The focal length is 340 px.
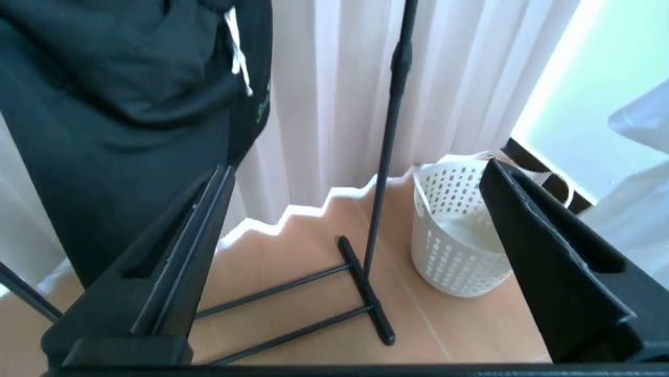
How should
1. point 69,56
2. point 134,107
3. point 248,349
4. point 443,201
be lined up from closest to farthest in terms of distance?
1. point 69,56
2. point 134,107
3. point 248,349
4. point 443,201

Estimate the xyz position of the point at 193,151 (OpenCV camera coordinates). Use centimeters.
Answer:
(-19.5, -5.3, 48.7)

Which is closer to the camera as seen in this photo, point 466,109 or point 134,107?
point 134,107

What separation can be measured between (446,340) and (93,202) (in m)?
0.978

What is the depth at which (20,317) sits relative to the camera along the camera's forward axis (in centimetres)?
100.0

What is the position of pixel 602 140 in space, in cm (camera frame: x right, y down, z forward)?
(95.0, -16.7, 117.5)

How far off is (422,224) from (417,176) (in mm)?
153

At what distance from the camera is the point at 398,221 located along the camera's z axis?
1.308 meters

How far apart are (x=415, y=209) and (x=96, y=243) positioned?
807mm

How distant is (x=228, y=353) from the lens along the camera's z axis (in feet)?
3.239

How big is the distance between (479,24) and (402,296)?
891mm

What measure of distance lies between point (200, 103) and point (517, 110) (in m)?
1.388

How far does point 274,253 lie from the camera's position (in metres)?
1.215

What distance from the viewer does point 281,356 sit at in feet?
3.227

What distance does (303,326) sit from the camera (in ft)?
3.412

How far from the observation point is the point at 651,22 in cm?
97.5

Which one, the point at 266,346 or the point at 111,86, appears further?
the point at 266,346

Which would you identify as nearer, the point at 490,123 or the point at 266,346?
the point at 266,346

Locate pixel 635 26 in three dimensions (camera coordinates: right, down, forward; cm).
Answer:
(91.6, -48.6, 101.5)

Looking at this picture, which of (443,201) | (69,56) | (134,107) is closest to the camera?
(69,56)

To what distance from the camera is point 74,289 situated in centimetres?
109.6

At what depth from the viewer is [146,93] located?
35.4cm

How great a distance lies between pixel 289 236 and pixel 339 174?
30.6 centimetres
